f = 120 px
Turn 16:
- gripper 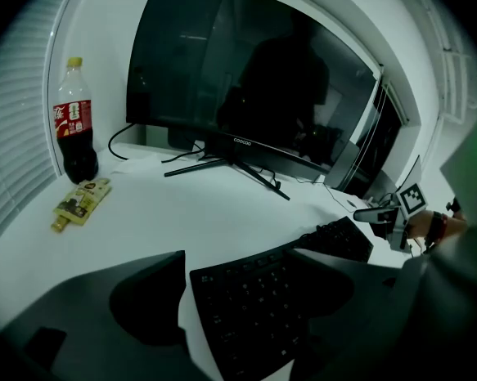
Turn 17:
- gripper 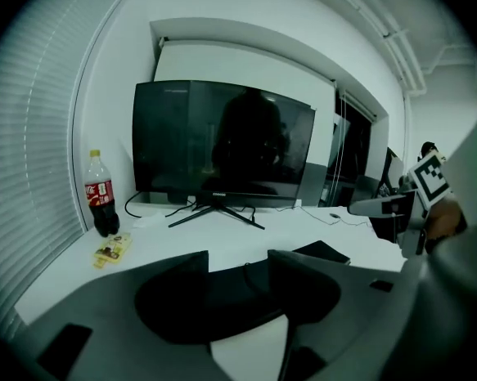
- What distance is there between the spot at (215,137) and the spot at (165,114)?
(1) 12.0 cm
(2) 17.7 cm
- (2)
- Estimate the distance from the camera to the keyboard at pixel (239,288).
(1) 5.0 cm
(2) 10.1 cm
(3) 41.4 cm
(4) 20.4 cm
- (4)
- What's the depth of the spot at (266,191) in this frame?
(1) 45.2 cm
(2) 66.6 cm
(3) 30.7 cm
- (1)
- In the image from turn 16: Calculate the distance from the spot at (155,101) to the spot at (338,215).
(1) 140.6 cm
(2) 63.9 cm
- (2)
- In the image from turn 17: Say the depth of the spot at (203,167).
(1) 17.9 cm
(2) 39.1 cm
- (2)
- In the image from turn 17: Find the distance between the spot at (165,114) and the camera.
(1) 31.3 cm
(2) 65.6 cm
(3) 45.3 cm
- (1)
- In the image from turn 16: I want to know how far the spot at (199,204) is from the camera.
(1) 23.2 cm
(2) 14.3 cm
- (1)
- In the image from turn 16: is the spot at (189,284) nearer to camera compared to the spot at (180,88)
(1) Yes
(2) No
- (1)
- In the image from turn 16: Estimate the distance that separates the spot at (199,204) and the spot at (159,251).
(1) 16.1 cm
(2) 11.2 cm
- (2)
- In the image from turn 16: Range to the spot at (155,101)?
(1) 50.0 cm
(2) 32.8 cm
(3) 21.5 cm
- (3)
